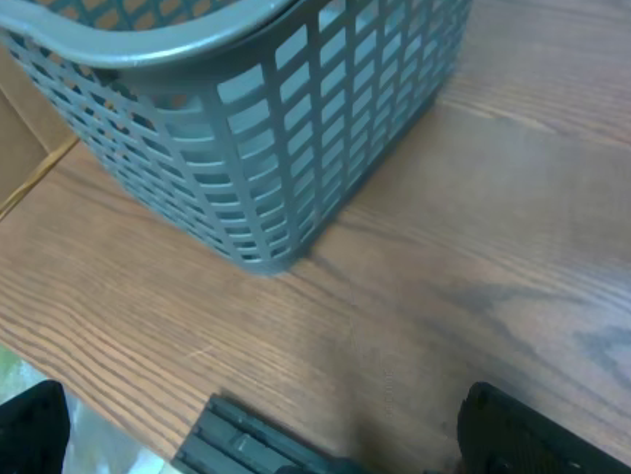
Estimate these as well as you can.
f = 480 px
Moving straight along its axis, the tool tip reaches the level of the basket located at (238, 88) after 171 mm.
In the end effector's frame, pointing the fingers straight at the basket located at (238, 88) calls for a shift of 10 mm to the left and 37 mm up.
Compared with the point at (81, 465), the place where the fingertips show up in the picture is higher.
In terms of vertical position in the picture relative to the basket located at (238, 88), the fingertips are further down.
